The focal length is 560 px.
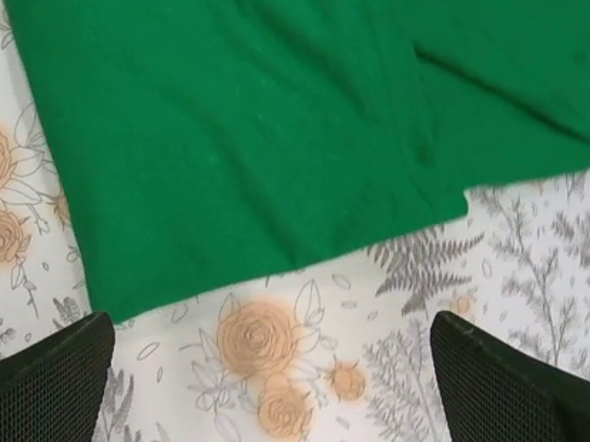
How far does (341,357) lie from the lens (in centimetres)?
30.7

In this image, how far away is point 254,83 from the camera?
0.987 feet

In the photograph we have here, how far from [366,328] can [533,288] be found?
11.1 cm

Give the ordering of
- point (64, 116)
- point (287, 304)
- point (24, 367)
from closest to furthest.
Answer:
point (24, 367), point (64, 116), point (287, 304)

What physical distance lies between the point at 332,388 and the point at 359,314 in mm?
44

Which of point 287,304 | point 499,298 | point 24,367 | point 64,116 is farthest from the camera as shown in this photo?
point 499,298

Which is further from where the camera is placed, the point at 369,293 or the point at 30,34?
the point at 369,293

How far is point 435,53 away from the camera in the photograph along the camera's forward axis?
331 mm

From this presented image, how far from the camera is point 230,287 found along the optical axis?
0.977 feet

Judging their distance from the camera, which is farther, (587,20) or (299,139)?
(587,20)

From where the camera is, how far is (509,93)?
13.21 inches

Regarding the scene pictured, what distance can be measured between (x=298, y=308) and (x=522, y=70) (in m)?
0.190

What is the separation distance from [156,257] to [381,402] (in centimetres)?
14.7

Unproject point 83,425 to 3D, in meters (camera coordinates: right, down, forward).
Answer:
(-0.048, 0.046, 0.122)

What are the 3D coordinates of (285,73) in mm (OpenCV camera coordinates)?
(-5, -79, 305)

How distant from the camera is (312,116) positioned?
12.11 inches

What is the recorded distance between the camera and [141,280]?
28.1cm

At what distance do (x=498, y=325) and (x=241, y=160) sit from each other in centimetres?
18.1

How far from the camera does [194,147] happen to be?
28.7 cm

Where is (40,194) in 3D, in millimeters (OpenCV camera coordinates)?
(-129, -13, 279)

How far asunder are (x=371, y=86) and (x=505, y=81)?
0.273 feet

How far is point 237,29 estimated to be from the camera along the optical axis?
0.991 feet

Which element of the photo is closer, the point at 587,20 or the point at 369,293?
the point at 369,293
